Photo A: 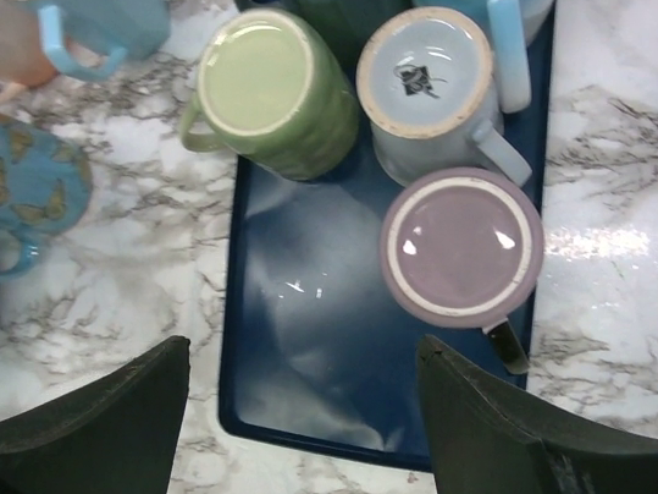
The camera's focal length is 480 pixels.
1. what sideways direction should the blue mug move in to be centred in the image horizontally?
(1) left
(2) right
2
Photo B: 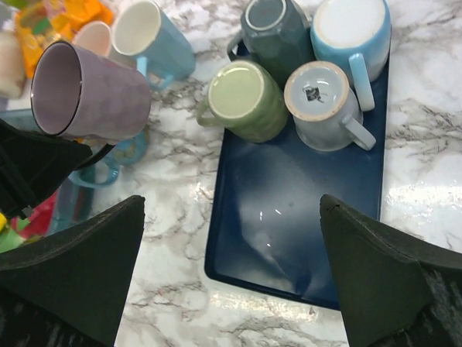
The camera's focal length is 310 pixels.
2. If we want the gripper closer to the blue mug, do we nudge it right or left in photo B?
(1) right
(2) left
1
